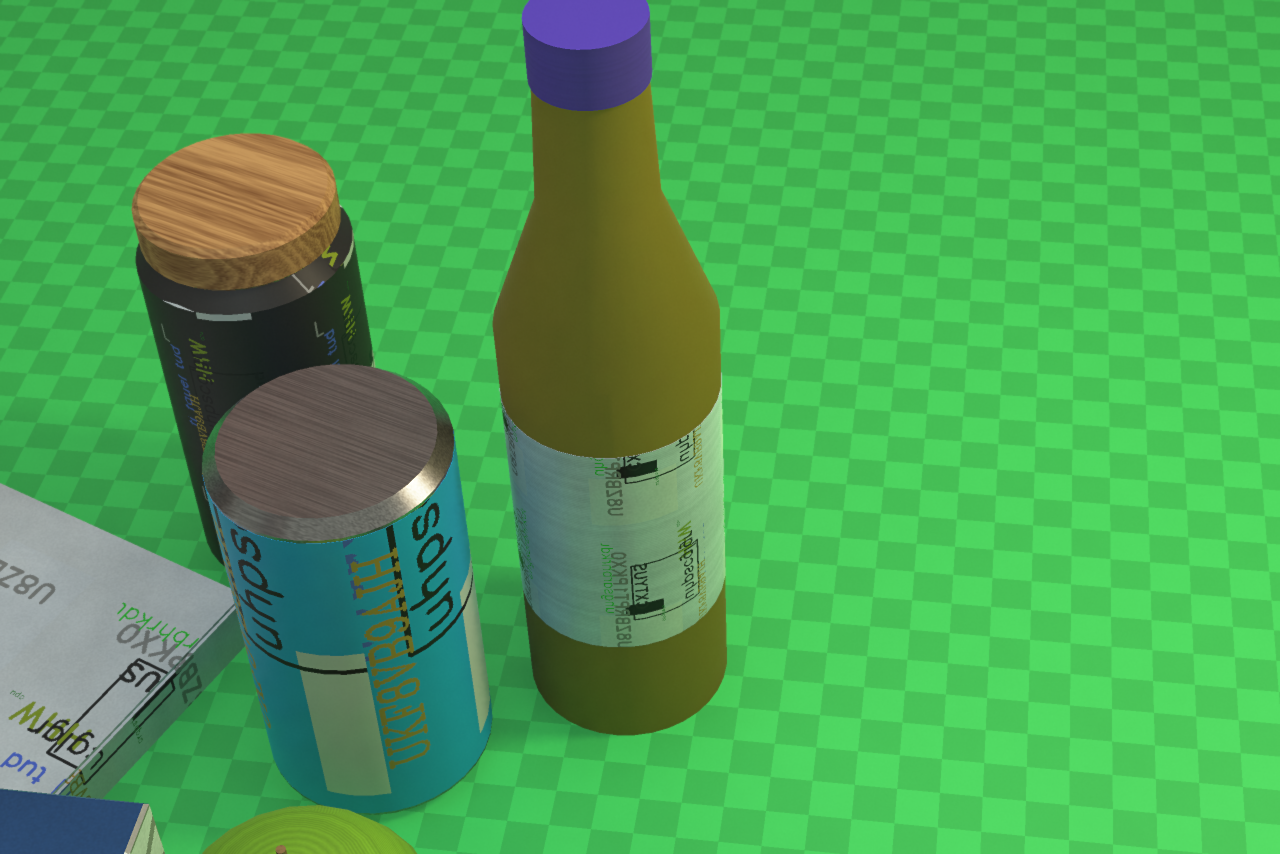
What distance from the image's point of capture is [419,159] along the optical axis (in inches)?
33.82

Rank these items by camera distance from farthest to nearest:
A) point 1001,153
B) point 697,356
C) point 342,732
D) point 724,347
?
1. point 1001,153
2. point 724,347
3. point 342,732
4. point 697,356

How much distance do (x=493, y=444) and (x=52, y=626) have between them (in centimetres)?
16.0

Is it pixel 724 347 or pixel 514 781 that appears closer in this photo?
pixel 514 781

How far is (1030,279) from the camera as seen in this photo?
790mm

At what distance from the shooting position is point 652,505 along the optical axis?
1.908ft

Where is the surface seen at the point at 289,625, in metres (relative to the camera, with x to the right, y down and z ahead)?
(-0.092, 0.052, 0.570)

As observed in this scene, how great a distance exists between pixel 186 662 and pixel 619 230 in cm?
21.2

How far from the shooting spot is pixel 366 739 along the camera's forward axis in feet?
1.97

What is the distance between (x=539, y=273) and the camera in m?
0.55

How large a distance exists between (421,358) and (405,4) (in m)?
0.23

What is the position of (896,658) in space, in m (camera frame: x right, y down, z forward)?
(0.078, 0.071, 0.663)

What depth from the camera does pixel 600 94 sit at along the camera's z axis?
1.663 ft

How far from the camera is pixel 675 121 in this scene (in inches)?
34.27

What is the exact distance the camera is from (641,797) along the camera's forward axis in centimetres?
62.9

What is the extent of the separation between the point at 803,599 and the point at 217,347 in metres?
0.20

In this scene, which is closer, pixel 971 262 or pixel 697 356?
pixel 697 356

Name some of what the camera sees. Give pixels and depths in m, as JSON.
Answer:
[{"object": "can", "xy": [353, 584], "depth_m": 0.558}]
